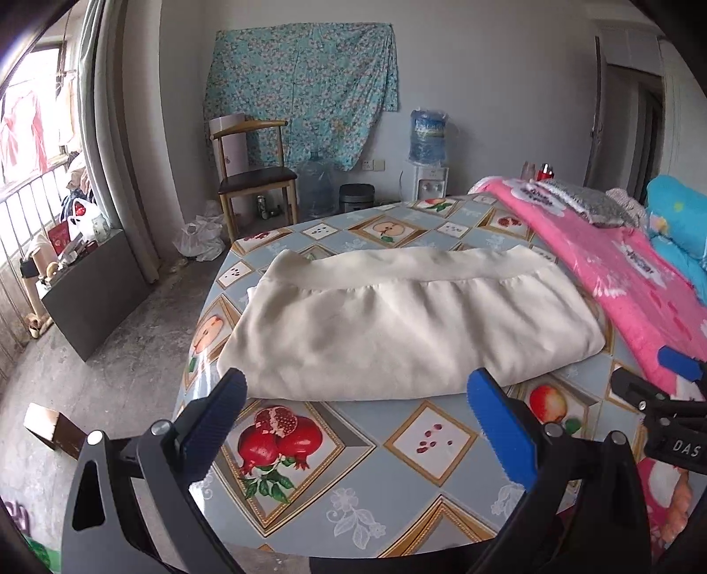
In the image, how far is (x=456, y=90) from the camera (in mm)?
1427

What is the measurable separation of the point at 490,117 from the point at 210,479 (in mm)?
2362

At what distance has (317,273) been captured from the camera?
392 mm

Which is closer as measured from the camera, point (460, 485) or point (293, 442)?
point (460, 485)

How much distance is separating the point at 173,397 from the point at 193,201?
1.193 m

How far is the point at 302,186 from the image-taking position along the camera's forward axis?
1670 millimetres

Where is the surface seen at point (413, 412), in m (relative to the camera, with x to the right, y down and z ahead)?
(0.059, 0.114, 0.243)

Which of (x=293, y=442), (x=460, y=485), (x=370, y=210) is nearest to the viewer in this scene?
(x=460, y=485)

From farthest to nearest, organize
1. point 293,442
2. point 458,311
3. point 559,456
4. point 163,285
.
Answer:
point 163,285, point 458,311, point 293,442, point 559,456

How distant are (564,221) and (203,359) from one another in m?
0.860

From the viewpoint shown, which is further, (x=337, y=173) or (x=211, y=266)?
(x=337, y=173)

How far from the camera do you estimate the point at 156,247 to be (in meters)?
1.371

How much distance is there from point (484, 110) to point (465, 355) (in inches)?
83.24

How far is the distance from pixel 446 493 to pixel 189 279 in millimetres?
1442

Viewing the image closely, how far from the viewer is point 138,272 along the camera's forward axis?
1052 mm

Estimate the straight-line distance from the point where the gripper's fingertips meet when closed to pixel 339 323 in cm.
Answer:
17.9

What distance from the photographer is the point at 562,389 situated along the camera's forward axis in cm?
23.8

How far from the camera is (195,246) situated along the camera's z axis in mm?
1347

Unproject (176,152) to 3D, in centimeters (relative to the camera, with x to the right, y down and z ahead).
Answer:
(-100.3, -81.6, 113.7)

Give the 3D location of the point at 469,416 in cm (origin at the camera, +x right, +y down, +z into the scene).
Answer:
(11.6, 12.0, 23.3)

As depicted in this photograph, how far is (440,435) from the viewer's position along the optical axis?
220 mm

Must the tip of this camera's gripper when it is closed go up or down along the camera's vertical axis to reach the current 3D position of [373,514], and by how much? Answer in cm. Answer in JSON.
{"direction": "down", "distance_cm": 14.0}

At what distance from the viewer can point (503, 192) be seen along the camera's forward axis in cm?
68.8

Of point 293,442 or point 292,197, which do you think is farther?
point 292,197

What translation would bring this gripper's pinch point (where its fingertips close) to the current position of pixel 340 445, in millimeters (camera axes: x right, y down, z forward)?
(-11, 100, 87)

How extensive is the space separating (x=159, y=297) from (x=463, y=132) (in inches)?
88.39

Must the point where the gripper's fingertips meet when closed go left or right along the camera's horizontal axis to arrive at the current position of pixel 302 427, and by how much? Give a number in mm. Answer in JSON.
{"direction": "left", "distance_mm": 49}
